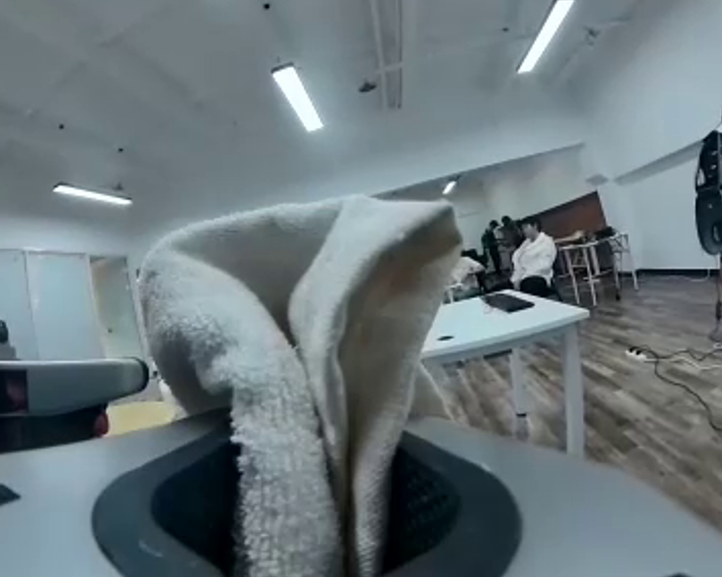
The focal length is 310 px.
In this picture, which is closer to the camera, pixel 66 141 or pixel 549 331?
pixel 549 331

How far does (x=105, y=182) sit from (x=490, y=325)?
220.26 inches

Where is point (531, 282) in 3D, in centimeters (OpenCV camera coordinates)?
(178.3, -3.7, 311.4)

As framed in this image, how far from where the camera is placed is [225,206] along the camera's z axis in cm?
461.3

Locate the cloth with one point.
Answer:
[306, 363]

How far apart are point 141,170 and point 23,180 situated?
1.922 m

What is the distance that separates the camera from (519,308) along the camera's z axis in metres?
1.268

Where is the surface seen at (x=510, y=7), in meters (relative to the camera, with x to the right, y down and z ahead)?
(1.796, -2.984, 2.490)

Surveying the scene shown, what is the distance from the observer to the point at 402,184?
4.338 metres

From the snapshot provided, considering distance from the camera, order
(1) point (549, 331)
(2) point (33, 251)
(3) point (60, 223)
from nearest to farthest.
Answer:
(1) point (549, 331)
(2) point (33, 251)
(3) point (60, 223)

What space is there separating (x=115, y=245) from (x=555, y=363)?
644.5cm

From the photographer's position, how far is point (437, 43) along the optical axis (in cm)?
300.1

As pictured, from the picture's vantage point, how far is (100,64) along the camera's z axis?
191.8 centimetres

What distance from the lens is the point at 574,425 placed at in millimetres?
1051

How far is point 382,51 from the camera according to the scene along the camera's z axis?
287.9cm

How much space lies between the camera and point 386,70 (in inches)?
107.54

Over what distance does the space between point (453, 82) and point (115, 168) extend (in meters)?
5.414

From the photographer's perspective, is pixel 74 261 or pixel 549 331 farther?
pixel 74 261
